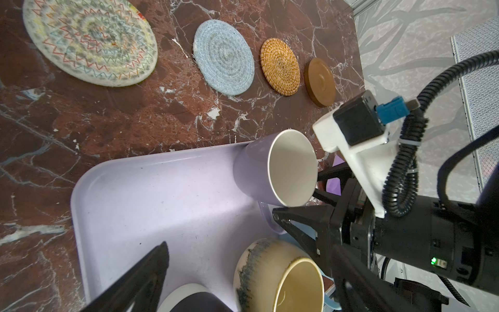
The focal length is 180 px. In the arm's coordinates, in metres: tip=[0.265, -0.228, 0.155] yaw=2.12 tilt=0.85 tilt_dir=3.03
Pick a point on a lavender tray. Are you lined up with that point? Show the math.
Lavender tray: pixel (162, 202)
Where the gripper would land if lowered vertically: (177, 219)
Gap right in the image ≈ -0.019 m
Gap up in the image ≈ 0.020 m
Image right, in the arm's axes = (cos(yaw), sin(yaw)) = (cos(2.12), sin(2.12)) = (-0.522, 0.853)
Image up, in the arm's axes = (-sin(yaw), cos(yaw)) = (-0.853, -0.522)
Move = gap right * image right + gap up * image up = -0.019 * (-0.522, 0.853) + 0.020 * (-0.853, -0.522) = (-0.007, -0.027) m
Goal = tip + move = (0.265, -0.228) + (-0.007, -0.027) = (0.258, -0.255) m
Distance to move = sqrt((-0.007)^2 + (-0.027)^2) = 0.028 m
Lined up (within 0.02 m)? 0.028 >= 0.02, so no
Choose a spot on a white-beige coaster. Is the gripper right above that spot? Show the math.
White-beige coaster: pixel (89, 40)
Where the gripper would land if lowered vertically: (177, 219)
Gap right in the image ≈ -0.098 m
Gap up in the image ≈ 0.173 m
Image right, in the arm's axes = (cos(yaw), sin(yaw)) = (cos(2.12), sin(2.12)) = (-0.522, 0.853)
Image up, in the arm's axes = (-sin(yaw), cos(yaw)) = (-0.853, -0.522)
Move = gap right * image right + gap up * image up = -0.098 * (-0.522, 0.853) + 0.173 * (-0.853, -0.522) = (-0.096, -0.174) m
Goal = tip + move = (0.265, -0.228) + (-0.096, -0.174) = (0.169, -0.402) m
Distance to move = sqrt((-0.096)^2 + (-0.174)^2) = 0.199 m
Lined up (within 0.02 m)? 0.199 >= 0.02, so no
